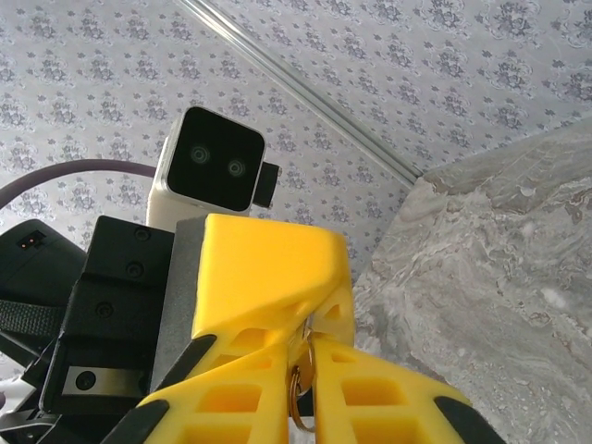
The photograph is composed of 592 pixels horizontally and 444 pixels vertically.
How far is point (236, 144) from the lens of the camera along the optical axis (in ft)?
0.562

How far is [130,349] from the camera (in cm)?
13.3

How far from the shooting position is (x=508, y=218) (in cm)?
48.3

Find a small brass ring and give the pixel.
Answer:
(296, 392)

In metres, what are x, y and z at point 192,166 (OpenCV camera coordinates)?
(-0.046, -0.025, 0.161)

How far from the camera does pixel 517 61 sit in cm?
48.4

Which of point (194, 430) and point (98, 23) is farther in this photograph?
point (98, 23)

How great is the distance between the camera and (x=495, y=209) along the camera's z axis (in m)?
0.518

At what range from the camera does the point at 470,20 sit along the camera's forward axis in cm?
47.3

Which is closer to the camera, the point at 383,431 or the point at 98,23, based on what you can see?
the point at 383,431

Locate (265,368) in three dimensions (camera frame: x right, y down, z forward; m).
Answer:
(-0.007, 0.031, 0.076)

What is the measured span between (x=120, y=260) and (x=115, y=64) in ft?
2.403

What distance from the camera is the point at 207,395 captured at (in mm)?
70

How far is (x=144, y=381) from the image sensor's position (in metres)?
0.131

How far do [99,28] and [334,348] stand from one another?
0.849 meters

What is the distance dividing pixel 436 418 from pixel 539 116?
2.028ft

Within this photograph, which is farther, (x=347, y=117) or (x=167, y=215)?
(x=347, y=117)

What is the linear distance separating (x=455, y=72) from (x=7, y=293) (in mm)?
609
